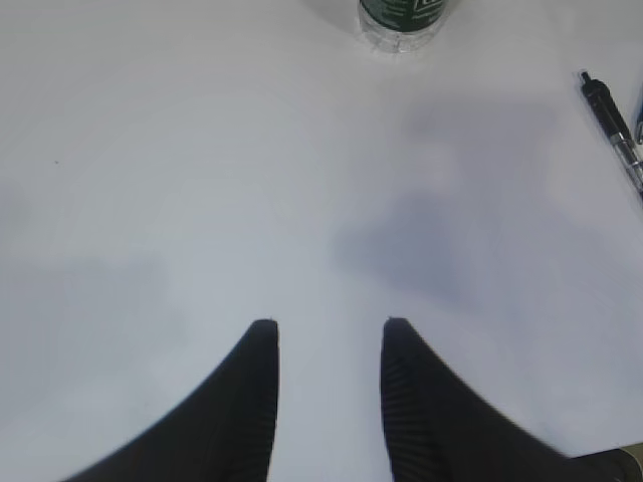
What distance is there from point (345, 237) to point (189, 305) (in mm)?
110

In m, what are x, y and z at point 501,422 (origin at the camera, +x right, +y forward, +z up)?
(0.027, 0.076, -0.030)

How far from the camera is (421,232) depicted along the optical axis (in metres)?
0.330

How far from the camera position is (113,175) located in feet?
1.096

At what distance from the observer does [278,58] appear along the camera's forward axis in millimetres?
360

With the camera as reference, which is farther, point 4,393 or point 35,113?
point 35,113

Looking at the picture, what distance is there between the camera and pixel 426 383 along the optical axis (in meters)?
0.087

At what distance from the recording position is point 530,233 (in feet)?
1.088

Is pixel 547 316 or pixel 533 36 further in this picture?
pixel 533 36

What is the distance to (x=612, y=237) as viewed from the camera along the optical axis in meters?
0.332

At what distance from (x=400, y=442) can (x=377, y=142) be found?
0.879ft

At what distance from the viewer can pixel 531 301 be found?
1.052ft

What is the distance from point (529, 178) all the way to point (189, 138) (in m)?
0.236

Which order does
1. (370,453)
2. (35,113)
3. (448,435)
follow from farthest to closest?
(35,113), (370,453), (448,435)

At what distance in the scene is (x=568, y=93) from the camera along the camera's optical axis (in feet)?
1.182

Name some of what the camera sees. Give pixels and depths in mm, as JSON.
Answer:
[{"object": "pen", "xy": [614, 121], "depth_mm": 348}]

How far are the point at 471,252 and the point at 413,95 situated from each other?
0.119 meters

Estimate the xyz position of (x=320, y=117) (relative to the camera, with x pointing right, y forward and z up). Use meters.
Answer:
(-0.001, 0.348, 0.075)
